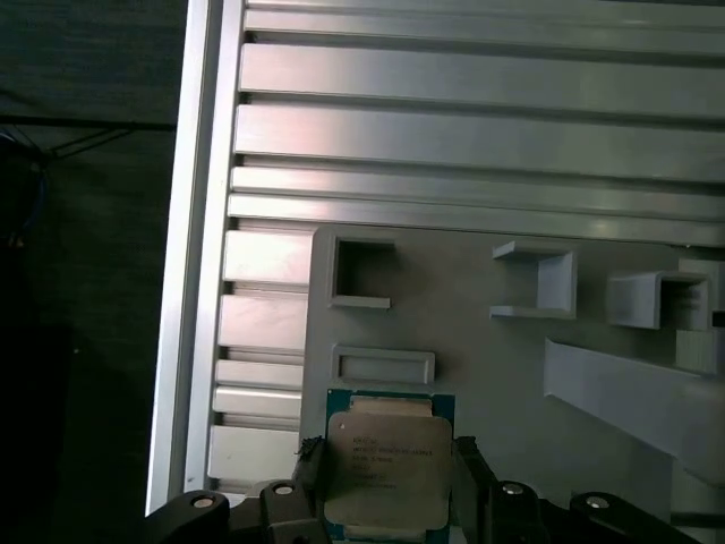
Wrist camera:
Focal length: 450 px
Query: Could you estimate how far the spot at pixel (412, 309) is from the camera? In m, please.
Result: 0.266 m
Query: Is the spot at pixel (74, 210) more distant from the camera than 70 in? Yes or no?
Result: no
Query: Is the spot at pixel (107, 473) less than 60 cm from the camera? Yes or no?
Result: no
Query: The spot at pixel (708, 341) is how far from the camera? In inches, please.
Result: 10.5 in
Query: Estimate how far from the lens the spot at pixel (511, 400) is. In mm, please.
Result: 262 mm
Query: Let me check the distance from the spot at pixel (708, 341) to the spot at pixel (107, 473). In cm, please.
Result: 126.6 cm
